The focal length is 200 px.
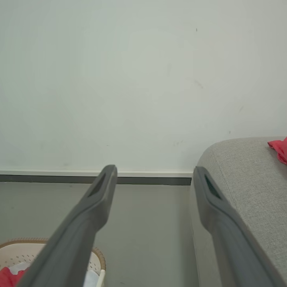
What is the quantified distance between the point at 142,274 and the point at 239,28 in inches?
30.34

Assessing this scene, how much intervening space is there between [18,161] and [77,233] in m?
0.990

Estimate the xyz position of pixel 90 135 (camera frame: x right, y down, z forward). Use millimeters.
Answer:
(-212, -32, 799)

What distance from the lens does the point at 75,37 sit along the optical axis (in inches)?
25.80

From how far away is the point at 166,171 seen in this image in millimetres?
831

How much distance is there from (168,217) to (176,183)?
7.50 inches

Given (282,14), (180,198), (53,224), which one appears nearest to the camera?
(282,14)

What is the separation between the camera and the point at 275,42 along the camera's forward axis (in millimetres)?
578

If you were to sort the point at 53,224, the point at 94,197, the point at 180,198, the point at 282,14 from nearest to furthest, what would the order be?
the point at 94,197 → the point at 282,14 → the point at 53,224 → the point at 180,198

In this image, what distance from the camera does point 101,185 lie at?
0.304ft

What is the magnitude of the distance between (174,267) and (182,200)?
0.278m

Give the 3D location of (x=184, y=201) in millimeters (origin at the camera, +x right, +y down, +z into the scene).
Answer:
(165, 234, 761)

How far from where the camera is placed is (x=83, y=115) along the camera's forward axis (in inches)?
30.15

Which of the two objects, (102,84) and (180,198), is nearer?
(102,84)

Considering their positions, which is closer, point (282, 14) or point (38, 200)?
point (282, 14)

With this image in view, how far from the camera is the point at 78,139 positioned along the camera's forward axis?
2.671ft

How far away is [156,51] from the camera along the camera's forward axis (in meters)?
0.639

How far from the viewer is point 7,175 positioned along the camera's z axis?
0.924 meters

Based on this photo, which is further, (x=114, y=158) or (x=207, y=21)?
(x=114, y=158)

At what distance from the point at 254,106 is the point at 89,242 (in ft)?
2.440

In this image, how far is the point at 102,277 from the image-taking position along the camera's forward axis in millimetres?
363

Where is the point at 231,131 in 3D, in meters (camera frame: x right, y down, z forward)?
(0.331, -0.047, 0.719)

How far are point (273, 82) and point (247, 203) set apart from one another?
525mm
